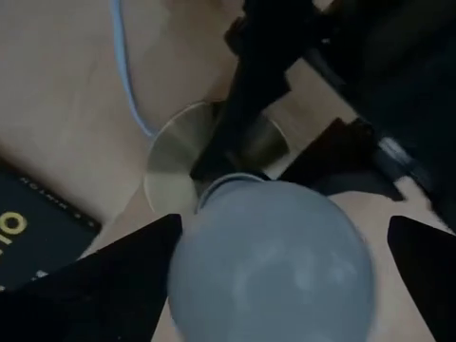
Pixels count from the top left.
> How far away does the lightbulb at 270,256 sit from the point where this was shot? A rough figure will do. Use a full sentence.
The camera is separated from the lightbulb at 270,256 by 74 mm.
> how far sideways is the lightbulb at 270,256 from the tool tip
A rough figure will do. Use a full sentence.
The lateral shift required before the jaws line up with the lightbulb at 270,256 is 6 mm left.
